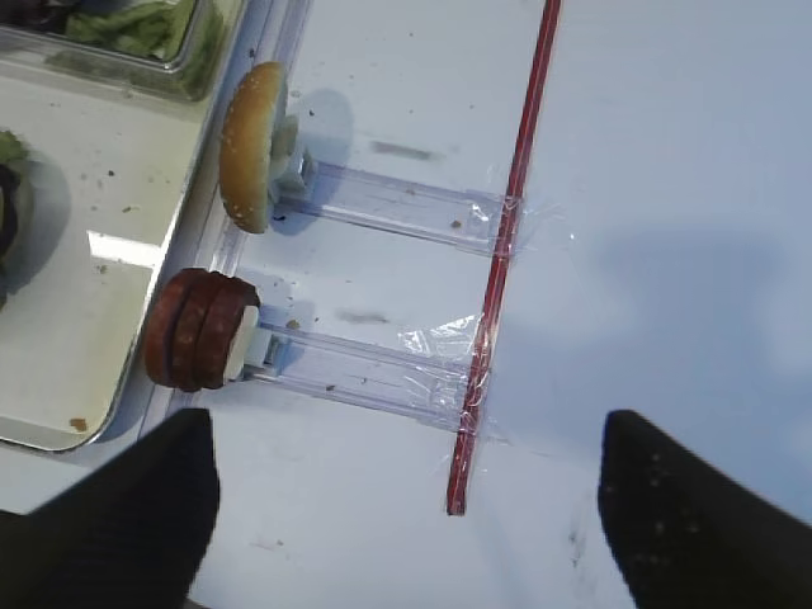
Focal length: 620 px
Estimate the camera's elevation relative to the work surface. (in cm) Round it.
approx. 37 cm
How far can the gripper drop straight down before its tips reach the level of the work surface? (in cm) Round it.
approx. 25 cm
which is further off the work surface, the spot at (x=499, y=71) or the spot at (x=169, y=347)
the spot at (x=169, y=347)
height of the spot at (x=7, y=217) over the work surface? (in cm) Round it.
approx. 3 cm
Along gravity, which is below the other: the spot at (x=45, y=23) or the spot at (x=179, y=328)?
the spot at (x=45, y=23)
